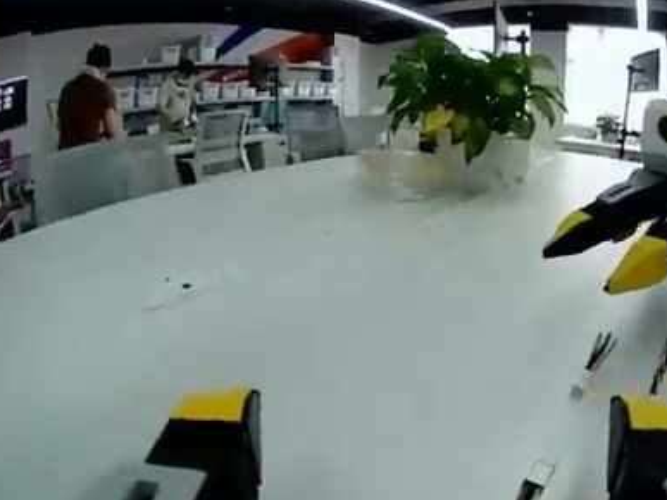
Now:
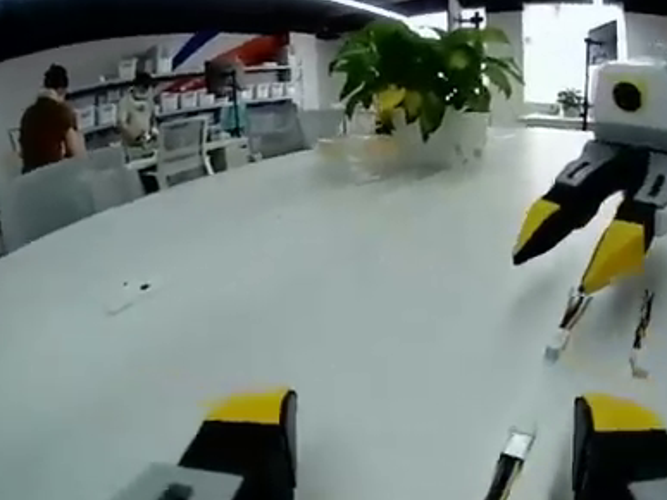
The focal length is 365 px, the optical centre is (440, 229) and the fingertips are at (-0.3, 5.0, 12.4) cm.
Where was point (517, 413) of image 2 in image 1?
[541, 443]
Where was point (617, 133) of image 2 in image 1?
[661, 163]
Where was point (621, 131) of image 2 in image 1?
[664, 162]
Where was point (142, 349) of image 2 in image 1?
[175, 347]
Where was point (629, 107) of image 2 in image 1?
out of view
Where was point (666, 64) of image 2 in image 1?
out of view
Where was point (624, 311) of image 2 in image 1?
[647, 344]
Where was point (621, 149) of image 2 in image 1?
[664, 178]
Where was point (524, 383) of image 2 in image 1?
[549, 416]
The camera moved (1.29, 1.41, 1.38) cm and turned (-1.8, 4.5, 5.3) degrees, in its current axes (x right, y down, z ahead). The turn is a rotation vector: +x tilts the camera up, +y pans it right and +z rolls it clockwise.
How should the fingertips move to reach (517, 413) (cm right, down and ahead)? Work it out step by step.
Match in image 1: (541, 443)
Lens distortion: too large to triangulate
Estimated depth ≈ 15.2 cm
Right of the camera ≈ 3.6 cm
Down from the camera ≈ 8.6 cm
From the fingertips = (right, down, depth) - fingertips = (3.6, 8.6, 15.2) - (-0.3, 5.0, 12.4) = (3.9, 3.6, 2.8) cm
Between the fingers? no
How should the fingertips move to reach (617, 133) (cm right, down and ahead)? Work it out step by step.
Match in image 1: (661, 163)
Lens distortion: too large to triangulate
Estimated depth ≈ 24.3 cm
Right of the camera ≈ 13.3 cm
Down from the camera ≈ -7.1 cm
From the fingertips = (right, down, depth) - fingertips = (13.3, -7.1, 24.3) - (-0.3, 5.0, 12.4) = (13.6, -12.1, 11.9) cm
Between the fingers? no
